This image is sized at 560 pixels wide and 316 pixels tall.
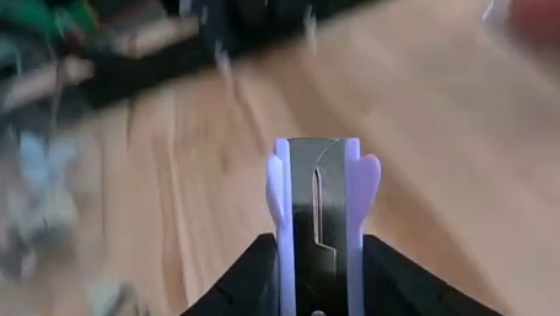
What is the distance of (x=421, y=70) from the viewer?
0.369m

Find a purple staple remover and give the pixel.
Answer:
[317,250]

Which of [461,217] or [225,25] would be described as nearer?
[461,217]

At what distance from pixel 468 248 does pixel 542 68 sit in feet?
0.623

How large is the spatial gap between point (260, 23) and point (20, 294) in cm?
34.8

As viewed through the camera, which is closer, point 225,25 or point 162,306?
point 162,306

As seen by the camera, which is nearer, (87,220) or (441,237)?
(441,237)

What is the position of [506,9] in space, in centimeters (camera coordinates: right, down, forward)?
(22.7, -14.8, 40.2)

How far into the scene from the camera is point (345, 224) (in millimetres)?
100

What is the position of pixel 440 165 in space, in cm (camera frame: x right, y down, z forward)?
(11.6, 0.6, 28.6)

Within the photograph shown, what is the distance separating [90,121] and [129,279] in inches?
9.75

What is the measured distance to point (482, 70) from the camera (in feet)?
1.138

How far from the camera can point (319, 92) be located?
1.267 feet

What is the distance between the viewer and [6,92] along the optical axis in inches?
17.78

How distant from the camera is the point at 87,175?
391 millimetres

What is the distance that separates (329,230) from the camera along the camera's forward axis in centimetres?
10.0

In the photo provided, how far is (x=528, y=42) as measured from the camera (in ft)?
1.174
